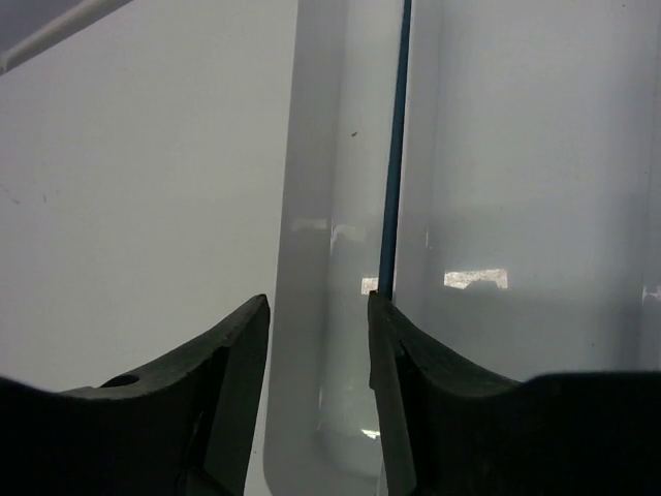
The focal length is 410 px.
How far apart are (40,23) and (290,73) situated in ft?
0.924

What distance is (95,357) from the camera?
30.4cm

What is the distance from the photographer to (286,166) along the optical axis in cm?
22.5

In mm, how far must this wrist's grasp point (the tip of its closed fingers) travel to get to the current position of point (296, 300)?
46

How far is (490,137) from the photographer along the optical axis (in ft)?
0.561

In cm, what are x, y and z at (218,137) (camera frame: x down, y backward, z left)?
(-7.0, -25.3, 7.1)

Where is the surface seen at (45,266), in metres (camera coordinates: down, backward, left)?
(0.013, -0.348, 0.247)

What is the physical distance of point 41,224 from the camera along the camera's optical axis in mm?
355

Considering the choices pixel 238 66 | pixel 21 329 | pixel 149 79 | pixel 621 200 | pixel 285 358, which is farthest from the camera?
pixel 21 329

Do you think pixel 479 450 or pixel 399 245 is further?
pixel 399 245

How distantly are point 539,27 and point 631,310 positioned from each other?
116 millimetres

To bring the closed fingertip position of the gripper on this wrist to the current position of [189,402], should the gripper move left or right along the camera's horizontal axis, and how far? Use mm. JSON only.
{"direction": "left", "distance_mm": 18}

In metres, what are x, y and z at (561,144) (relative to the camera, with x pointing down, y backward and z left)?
(-0.042, -0.158, -0.090)

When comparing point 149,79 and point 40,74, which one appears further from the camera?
point 40,74

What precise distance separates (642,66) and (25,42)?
47.5 centimetres

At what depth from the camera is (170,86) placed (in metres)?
0.278

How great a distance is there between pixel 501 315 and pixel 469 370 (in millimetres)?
95

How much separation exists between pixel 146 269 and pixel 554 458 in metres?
0.288

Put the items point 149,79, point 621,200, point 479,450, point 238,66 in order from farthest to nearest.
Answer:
point 149,79, point 238,66, point 621,200, point 479,450

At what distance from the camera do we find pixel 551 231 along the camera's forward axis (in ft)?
0.521

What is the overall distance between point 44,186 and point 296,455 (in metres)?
0.332

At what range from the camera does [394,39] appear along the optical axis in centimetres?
19.5

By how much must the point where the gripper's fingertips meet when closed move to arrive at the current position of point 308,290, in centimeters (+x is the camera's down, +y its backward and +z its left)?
(0.0, -4.7, 0.6)

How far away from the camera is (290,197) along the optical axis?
0.219 metres

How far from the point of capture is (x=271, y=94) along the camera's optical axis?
234 millimetres

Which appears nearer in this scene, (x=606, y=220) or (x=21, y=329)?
(x=606, y=220)

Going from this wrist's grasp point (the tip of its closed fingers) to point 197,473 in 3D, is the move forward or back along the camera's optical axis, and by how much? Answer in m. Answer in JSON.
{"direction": "back", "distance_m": 0.079}
